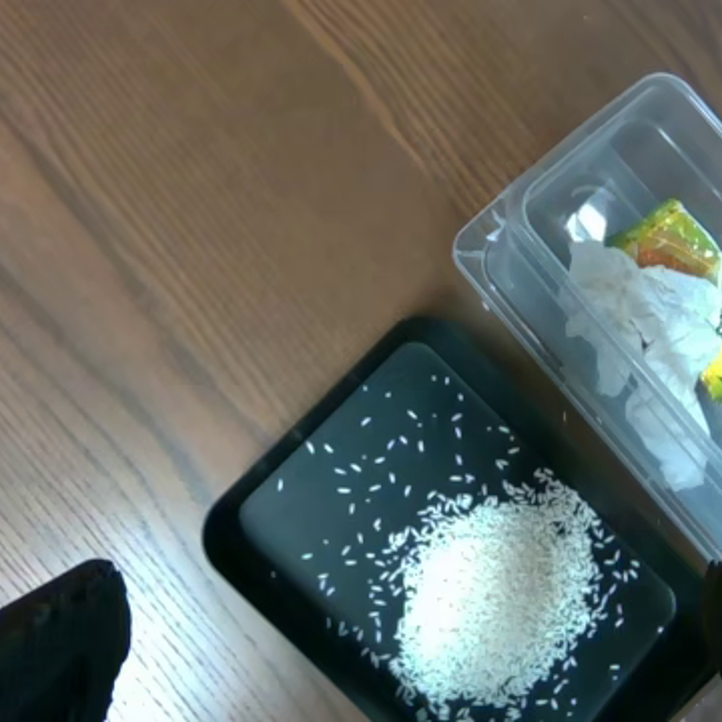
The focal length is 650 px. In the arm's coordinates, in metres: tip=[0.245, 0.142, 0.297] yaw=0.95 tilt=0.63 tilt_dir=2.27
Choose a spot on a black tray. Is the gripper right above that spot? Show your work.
Black tray: at (279, 520)
Where the gripper would land: (317, 493)
Error right in the image ~ -0.021 m
Error up in the image ~ -0.017 m
Image right, in the arm's axes = (cos(yaw), sin(yaw)) = (cos(0.95), sin(0.95)) = (0.582, 0.813)
Image up, in the arm's axes = (-sin(yaw), cos(yaw)) = (-0.813, 0.582)
Move = error right * image right + error up * image up = -0.021 * (0.582, 0.813) + (-0.017) * (-0.813, 0.582) = (0.002, -0.027) m
New position = tip + move = (0.245, 0.142) + (0.002, -0.027) = (0.247, 0.115) m
Distance to move = sqrt(0.002**2 + (-0.027)**2) = 0.027 m
Lined up (within 0.02 m)? 0.027 >= 0.02, so no
